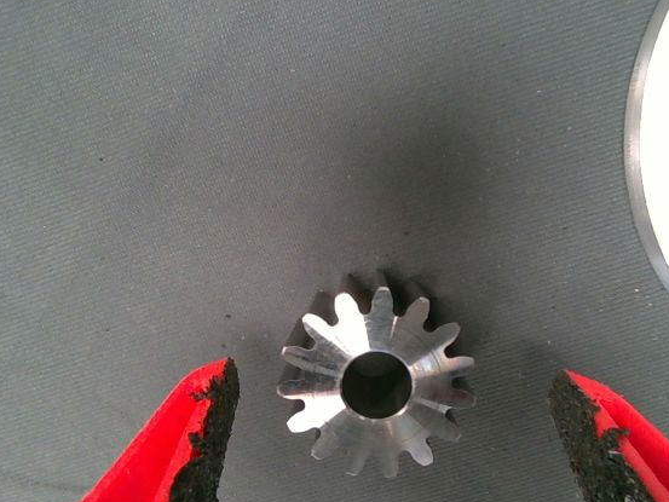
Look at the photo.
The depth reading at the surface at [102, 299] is 121 millimetres.
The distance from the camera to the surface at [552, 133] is 112 millimetres.
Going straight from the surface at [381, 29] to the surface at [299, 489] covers 119 millimetres.
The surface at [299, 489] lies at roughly 124 millimetres from the camera.
